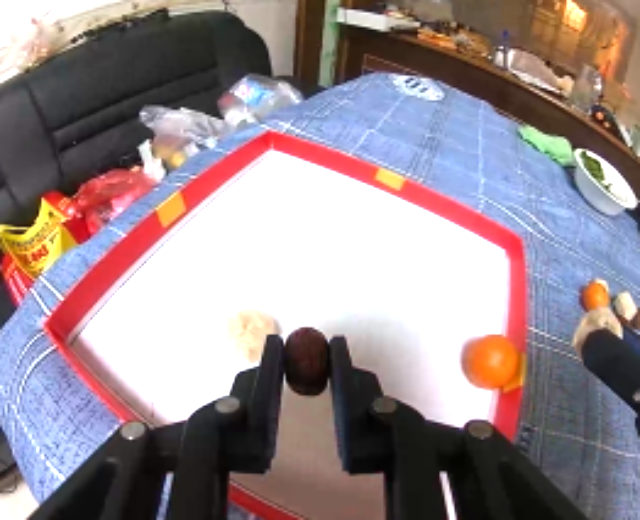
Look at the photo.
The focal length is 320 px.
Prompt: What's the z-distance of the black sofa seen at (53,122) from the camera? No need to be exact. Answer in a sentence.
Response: The black sofa seen at (53,122) appears at a camera distance of 59 centimeters.

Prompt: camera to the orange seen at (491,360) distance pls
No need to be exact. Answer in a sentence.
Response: Measured from the camera, the orange seen at (491,360) is 16 centimeters away.

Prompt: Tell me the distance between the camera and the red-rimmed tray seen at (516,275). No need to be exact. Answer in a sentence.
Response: The red-rimmed tray seen at (516,275) is at a depth of 22 centimeters.

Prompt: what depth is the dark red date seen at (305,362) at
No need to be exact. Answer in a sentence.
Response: The distance between the lens and the dark red date seen at (305,362) is 11 centimeters.

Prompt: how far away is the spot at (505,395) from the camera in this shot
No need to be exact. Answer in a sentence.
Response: Looking through the camera, the spot at (505,395) is about 15 centimeters away.

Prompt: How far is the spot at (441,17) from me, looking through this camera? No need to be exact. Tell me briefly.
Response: The depth at the spot at (441,17) is 84 centimeters.

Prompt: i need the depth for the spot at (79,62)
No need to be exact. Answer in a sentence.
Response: The spot at (79,62) has a depth from the camera of 60 centimeters.

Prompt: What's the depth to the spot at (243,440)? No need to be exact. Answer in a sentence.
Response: From where the picture was taken, the spot at (243,440) is about 7 centimeters away.

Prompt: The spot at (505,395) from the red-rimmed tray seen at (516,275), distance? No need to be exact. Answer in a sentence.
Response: The spot at (505,395) and the red-rimmed tray seen at (516,275) are 11 centimeters apart.

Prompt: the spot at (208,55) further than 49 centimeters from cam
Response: yep

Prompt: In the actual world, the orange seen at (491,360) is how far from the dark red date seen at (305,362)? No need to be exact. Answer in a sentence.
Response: The vector from the orange seen at (491,360) to the dark red date seen at (305,362) has a length of 12 centimeters.

